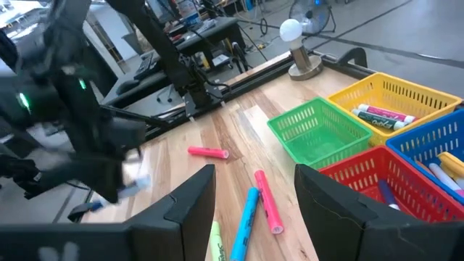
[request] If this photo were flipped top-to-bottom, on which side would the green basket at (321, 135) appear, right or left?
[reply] right
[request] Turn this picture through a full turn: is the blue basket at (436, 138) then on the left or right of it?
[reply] right
